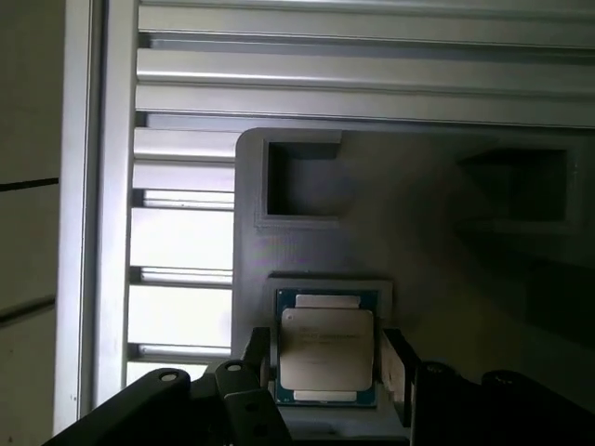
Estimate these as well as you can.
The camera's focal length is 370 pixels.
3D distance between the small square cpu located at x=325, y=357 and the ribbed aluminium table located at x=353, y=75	13.7 centimetres
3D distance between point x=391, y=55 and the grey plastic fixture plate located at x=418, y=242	9.5 centimetres
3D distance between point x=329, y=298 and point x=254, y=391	7.7 centimetres
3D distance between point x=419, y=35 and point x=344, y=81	4.4 centimetres
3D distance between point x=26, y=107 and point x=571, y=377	127.9 centimetres
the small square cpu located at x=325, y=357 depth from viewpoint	16.6 centimetres
